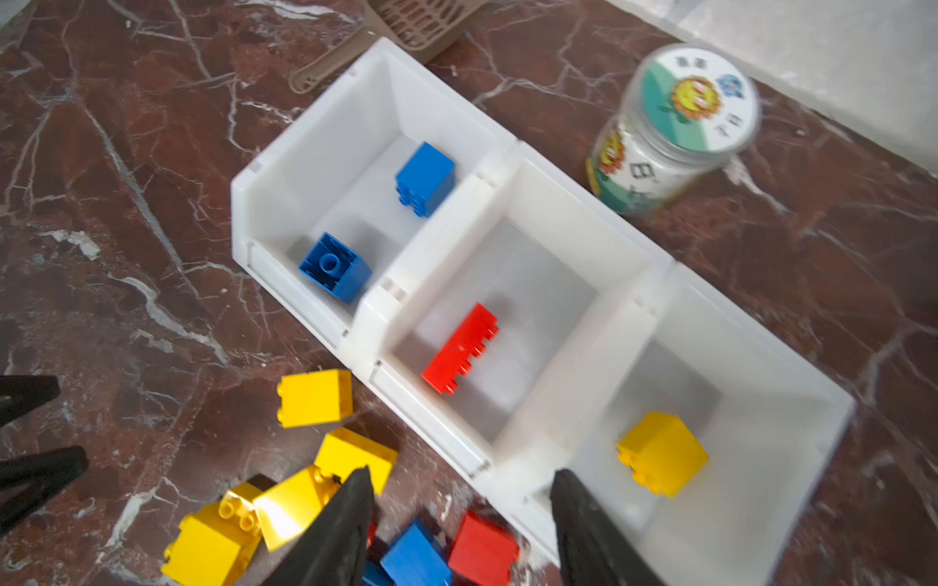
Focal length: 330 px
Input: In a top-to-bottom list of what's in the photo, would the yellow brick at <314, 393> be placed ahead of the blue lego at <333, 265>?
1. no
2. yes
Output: 1
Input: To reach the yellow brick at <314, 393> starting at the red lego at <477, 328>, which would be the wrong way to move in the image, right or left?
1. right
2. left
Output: 1
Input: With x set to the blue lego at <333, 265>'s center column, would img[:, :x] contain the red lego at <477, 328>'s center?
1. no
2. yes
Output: 1
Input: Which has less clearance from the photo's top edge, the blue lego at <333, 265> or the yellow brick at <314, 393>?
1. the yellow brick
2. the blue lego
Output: 2
